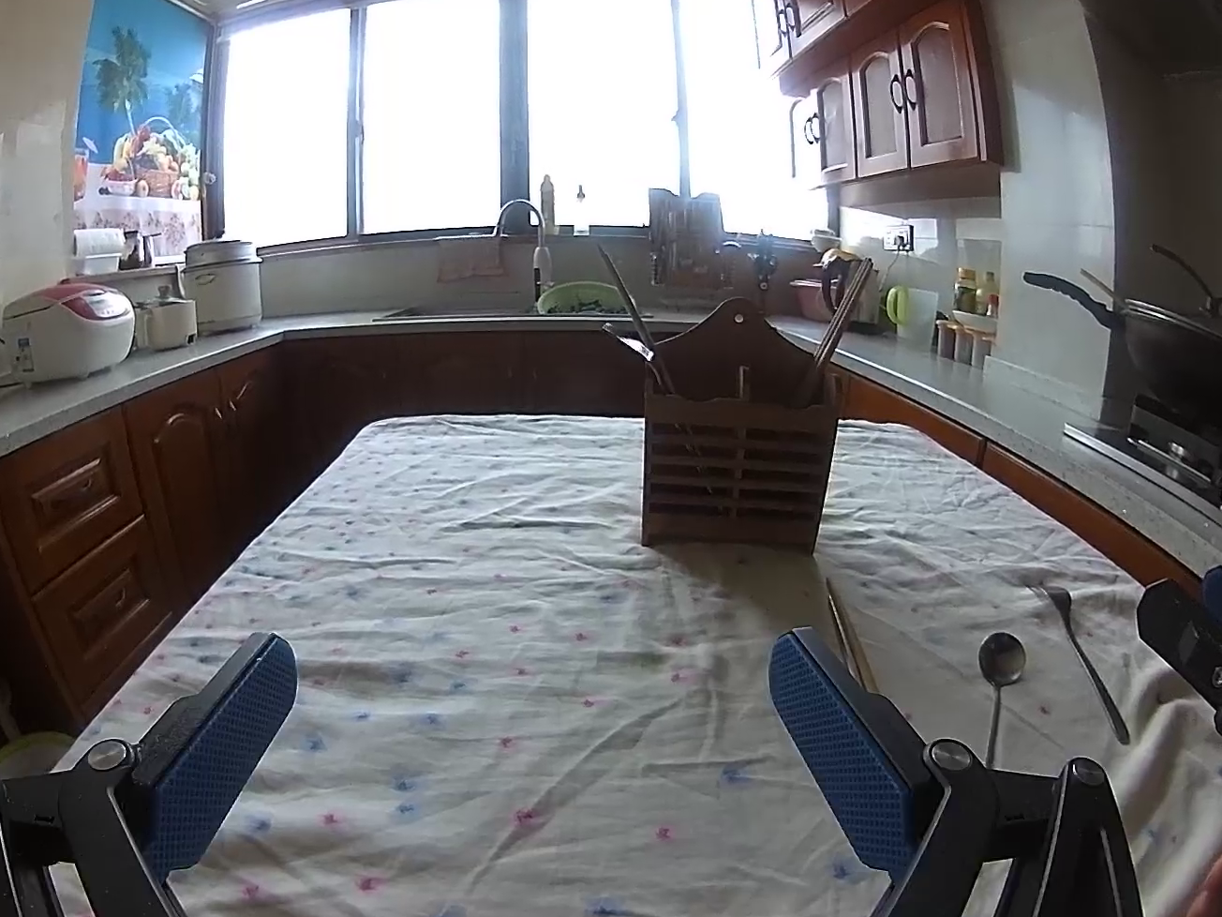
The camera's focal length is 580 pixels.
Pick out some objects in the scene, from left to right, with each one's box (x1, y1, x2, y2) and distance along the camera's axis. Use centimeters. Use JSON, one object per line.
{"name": "white rice cooker", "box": [2, 281, 135, 383], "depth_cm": 92.1}
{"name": "white rice cooker", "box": [184, 240, 262, 335], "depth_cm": 154.6}
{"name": "brown wooden utensil holder", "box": [641, 374, 840, 553], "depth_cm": 40.8}
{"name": "spice jar", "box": [953, 267, 978, 314], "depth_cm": 115.9}
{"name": "metal spoon", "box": [978, 632, 1026, 769], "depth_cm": 24.5}

